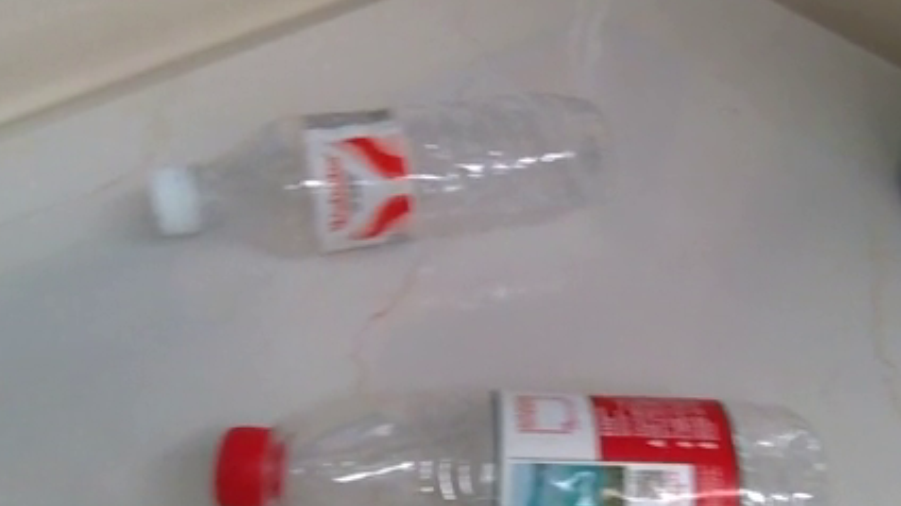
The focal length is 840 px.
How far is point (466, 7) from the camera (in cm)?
61.4
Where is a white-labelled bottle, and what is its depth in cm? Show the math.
Position in the image: (432, 479)
Opposite edges: (215, 479), (823, 479)
Apparent size = 823 - 215 = 608 px
Real size: about 22.4 cm
Depth = focal length * real size / apparent size = 840 * 22.4 / 608 = 30.9 cm
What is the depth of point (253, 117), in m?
0.498
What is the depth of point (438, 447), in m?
0.309
